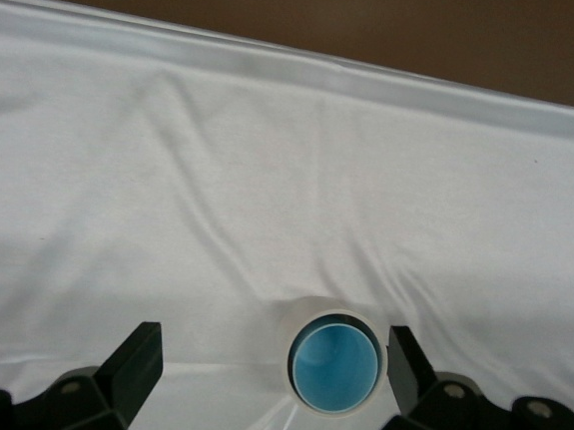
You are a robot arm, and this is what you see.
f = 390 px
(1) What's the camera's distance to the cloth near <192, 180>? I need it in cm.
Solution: Roughly 41.0 cm.
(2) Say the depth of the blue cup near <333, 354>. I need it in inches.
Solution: Roughly 16.1 in.
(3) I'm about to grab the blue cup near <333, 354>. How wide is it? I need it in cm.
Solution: Roughly 8.2 cm.
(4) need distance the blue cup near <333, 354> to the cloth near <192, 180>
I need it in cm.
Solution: Roughly 23.9 cm.
